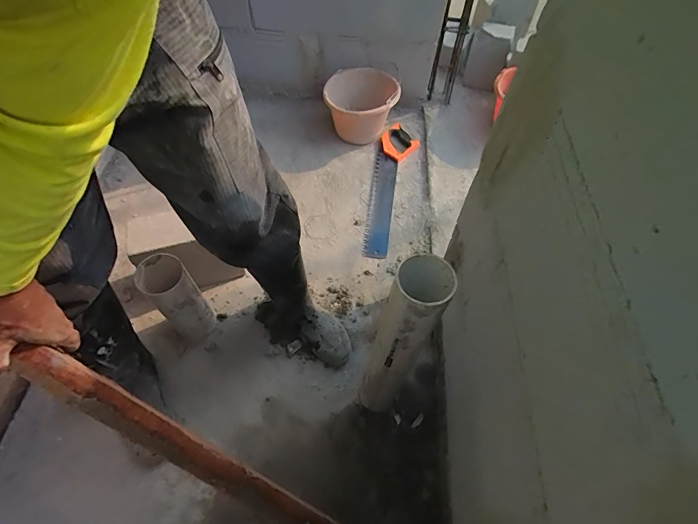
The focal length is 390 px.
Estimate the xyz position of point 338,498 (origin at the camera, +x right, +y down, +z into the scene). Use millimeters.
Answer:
(-22, 509, 849)

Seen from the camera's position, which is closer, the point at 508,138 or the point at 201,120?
the point at 201,120

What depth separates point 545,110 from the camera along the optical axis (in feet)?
1.547

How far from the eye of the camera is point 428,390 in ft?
3.012

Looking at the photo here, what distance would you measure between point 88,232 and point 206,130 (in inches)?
9.16

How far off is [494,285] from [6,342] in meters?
0.638

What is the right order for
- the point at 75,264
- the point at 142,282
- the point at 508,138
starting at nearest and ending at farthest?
the point at 75,264 → the point at 508,138 → the point at 142,282

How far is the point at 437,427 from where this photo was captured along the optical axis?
87.5cm

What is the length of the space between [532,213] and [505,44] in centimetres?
135.9

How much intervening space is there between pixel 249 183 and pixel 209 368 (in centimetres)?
54.5

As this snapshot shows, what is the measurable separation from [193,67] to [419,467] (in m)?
0.815

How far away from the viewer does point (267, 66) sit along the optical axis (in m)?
1.459

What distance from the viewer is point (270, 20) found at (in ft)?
4.451

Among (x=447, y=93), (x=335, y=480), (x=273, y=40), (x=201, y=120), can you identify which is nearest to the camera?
(x=201, y=120)

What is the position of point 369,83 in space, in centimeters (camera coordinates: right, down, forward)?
(7.3, -62.0, 137.2)

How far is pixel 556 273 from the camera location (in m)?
0.422

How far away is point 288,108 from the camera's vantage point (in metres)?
1.532

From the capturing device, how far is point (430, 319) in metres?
0.514

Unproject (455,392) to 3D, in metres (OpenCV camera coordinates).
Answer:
(0.210, 0.255, 0.773)

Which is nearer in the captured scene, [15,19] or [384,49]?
[15,19]

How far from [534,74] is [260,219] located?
44.8 centimetres

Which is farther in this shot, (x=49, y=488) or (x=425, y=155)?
(x=425, y=155)

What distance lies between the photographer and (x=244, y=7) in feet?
4.362
